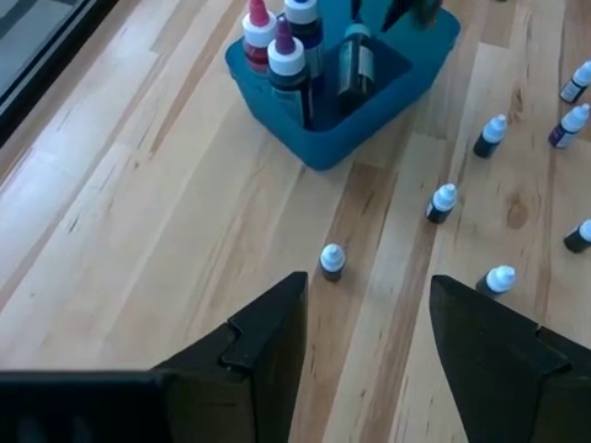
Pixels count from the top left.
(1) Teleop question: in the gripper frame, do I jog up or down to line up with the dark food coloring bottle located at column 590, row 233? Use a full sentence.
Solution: In gripper coordinates, pointing straight at the dark food coloring bottle located at column 590, row 233 requires the gripper to move down.
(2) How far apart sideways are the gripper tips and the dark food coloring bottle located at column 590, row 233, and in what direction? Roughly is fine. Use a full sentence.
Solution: The left/right displacement of the dark food coloring bottle located at column 590, row 233 relative to the tool tip is 185 mm right.
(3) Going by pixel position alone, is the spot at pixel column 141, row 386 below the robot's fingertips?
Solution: Yes.
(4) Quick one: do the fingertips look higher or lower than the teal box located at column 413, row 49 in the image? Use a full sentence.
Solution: The fingertips are lower in the image.
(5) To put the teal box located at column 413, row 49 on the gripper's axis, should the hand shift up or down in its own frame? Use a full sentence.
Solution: For pointing at the teal box located at column 413, row 49, the required vertical shift in the gripper frame is up.
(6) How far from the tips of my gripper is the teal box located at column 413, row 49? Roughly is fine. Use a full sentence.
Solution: From the fingertips, the distance to the teal box located at column 413, row 49 comes to 359 mm.
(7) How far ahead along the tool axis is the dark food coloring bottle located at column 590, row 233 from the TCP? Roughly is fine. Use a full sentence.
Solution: In the gripper's forward direction, the gap from the tips to the dark food coloring bottle located at column 590, row 233 measures 193 mm.
